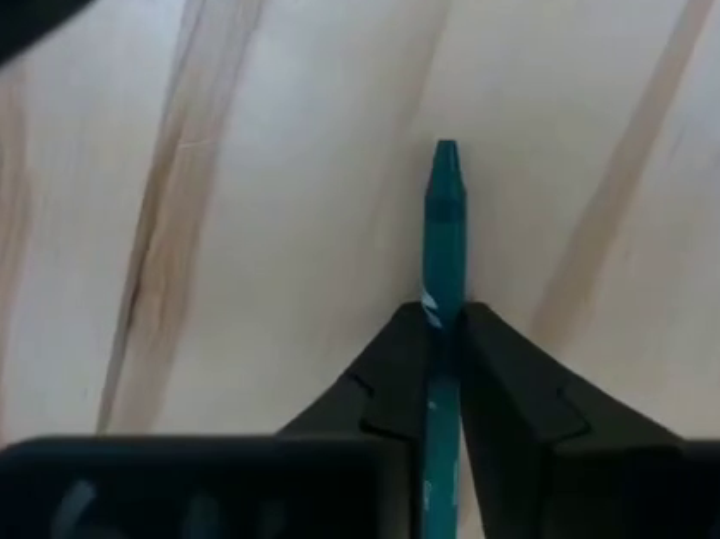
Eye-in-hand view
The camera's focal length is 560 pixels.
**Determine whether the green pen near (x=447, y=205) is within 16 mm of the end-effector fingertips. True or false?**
false

